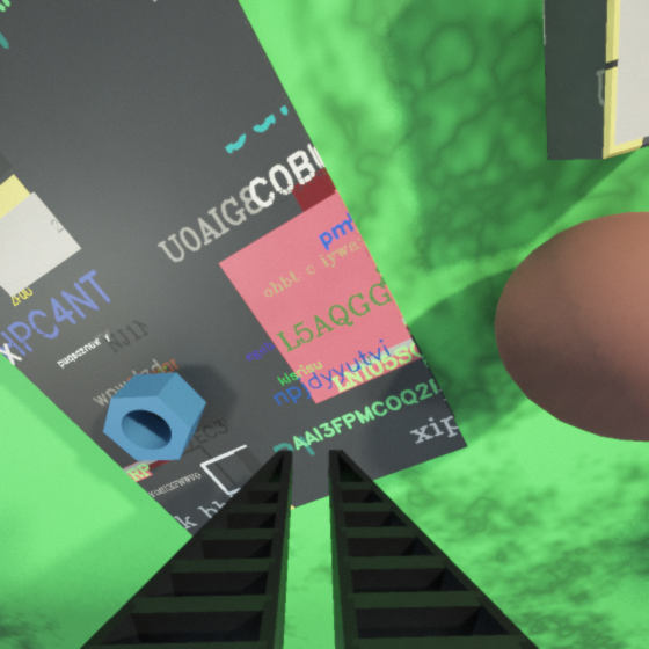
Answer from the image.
For the fingers to line up with the book, the hand should shift 3 cm to the left.
Pointing the TCP at the ball means moving it in the image up.
Projected onto the approach axis, the distance from the fingertips to the book comes to 3 cm.
Relative to the jaws, the side-to-side position of the ball is 6 cm to the right.
The left/right gap between the gripper fingers and the nut measures 6 cm to the left.
Distance from the fingertips to the spot at pixel (444, 365): 6 cm.
The horizontal and vertical correction to target the spot at pixel (293, 186) is 0 cm to the left and 7 cm up.
